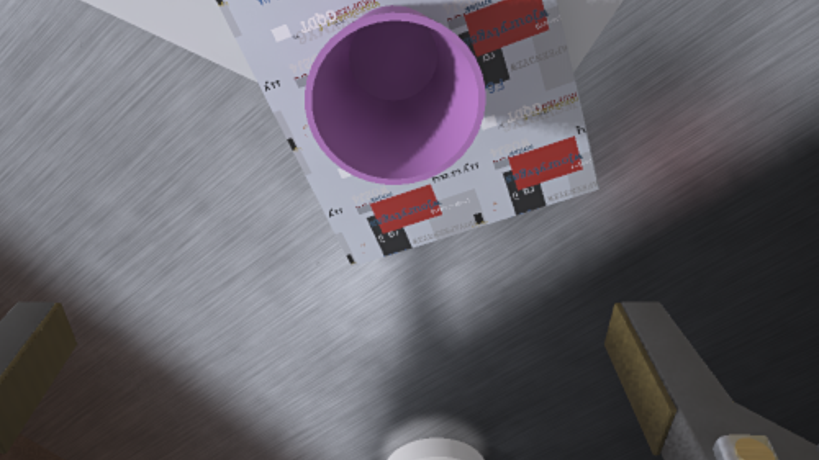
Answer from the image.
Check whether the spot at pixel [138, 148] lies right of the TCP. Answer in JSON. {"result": false}
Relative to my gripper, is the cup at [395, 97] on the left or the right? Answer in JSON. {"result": "right"}
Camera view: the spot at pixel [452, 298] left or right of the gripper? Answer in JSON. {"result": "right"}
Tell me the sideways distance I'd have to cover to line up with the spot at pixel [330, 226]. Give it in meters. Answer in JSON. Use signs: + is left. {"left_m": 0.029}
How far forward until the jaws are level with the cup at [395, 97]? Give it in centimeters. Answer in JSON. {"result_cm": 21.4}
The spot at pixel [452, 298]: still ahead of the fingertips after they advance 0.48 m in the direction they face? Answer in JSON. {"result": false}
